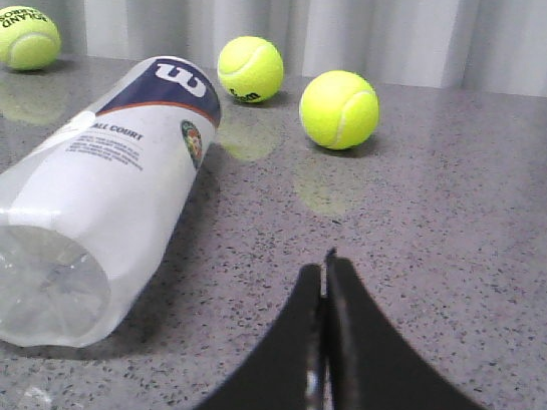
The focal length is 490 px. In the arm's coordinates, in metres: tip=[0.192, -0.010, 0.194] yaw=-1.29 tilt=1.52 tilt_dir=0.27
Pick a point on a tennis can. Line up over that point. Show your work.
Tennis can: pixel (105, 199)
Going straight down, the gripper lands: below the picture
Offset right in the picture ≈ -0.086 m
Offset up in the picture ≈ 0.080 m
Picture right, in the arm's axes = (cos(yaw), sin(yaw)) = (cos(-1.29), sin(-1.29)) = (0.277, -0.961)
Picture up, in the arm's axes = (-sin(yaw), cos(yaw)) = (0.961, 0.277)
Move = offset right × picture right + offset up × picture up = -0.086 × (0.277, -0.961) + 0.080 × (0.961, 0.277) = (0.053, 0.105) m
Goal = tip + move = (0.192, -0.010) + (0.053, 0.105) = (0.245, 0.095) m
Length of the move = √(0.053² + 0.105²) = 0.118 m
Lined up before moving (within 0.02 m)? 0.118 ≥ 0.02, so no
